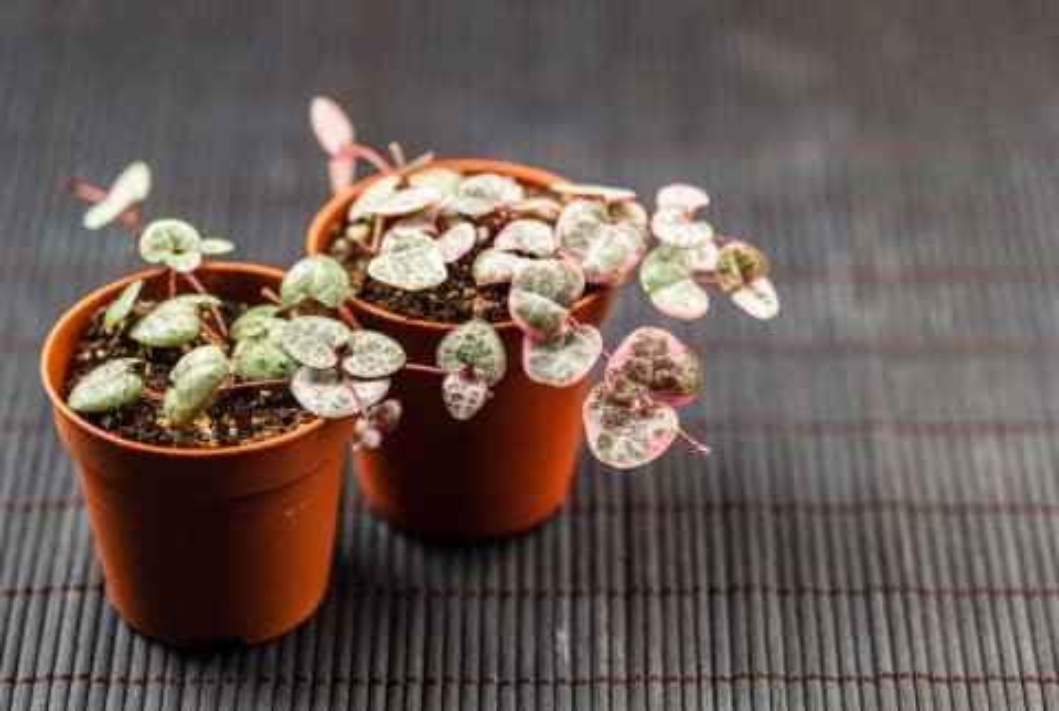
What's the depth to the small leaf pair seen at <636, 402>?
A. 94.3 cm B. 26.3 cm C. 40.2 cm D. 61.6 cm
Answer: C. 40.2 cm
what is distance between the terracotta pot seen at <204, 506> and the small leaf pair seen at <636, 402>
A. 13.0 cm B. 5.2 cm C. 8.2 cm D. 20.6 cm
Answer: C. 8.2 cm
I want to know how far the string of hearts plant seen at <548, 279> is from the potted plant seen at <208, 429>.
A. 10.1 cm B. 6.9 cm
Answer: B. 6.9 cm
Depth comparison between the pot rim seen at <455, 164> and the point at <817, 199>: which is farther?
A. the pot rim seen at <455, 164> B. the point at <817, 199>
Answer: B. the point at <817, 199>
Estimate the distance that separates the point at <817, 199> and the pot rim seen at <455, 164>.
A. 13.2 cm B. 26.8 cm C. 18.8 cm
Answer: A. 13.2 cm
